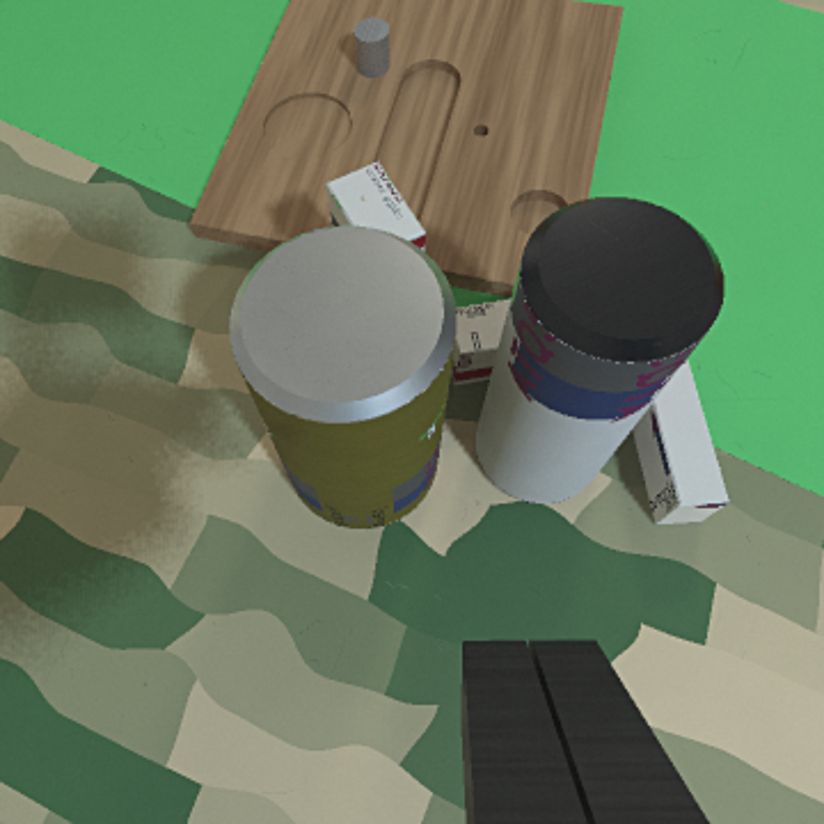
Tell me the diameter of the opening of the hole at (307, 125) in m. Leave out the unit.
0.05
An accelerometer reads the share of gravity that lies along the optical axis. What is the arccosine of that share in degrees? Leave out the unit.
24
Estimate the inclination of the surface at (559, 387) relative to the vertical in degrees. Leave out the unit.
0
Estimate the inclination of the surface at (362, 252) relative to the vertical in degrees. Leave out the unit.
90
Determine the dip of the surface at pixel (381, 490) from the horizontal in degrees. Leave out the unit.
90
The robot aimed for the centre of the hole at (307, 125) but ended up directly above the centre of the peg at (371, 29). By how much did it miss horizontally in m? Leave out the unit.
0.06
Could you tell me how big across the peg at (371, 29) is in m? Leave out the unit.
0.02
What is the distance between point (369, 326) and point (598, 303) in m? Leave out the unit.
0.06
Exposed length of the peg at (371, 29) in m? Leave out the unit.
0.02
